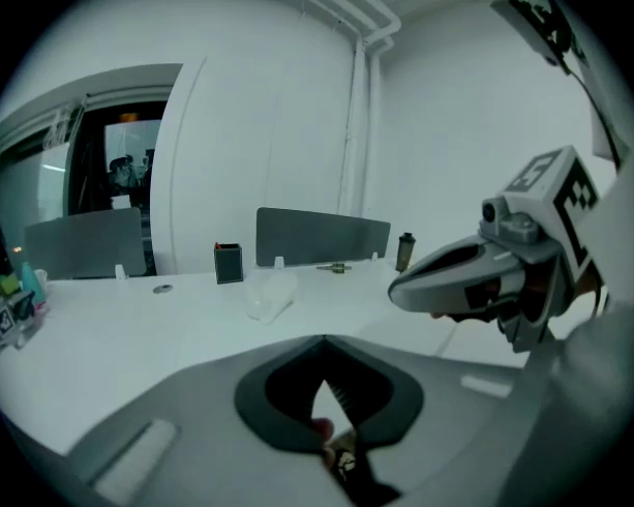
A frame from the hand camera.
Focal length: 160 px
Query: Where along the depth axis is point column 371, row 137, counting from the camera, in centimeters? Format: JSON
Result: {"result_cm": 100.2}
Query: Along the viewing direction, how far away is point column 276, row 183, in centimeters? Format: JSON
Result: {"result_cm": 80.6}
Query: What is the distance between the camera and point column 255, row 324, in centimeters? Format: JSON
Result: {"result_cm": 31.3}
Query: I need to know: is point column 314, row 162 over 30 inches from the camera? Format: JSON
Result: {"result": true}
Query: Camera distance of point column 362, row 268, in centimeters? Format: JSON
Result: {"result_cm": 76.5}
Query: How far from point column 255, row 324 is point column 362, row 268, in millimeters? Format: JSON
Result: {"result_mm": 586}
